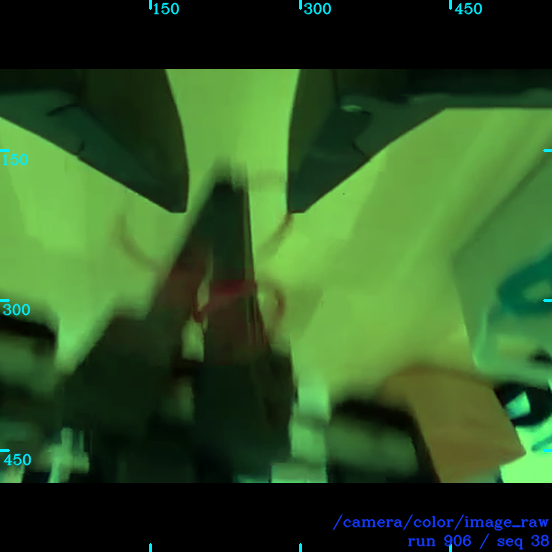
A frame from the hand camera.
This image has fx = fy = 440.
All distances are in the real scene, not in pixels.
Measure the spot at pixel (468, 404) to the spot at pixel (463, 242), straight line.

approximately 0.191 meters

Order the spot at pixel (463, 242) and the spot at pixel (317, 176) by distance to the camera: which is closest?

the spot at pixel (317, 176)

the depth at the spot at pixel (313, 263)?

approximately 0.340 meters

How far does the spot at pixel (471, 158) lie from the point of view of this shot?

approximately 0.271 meters

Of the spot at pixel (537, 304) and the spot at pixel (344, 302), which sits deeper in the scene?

the spot at pixel (344, 302)

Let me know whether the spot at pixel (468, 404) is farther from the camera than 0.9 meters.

no

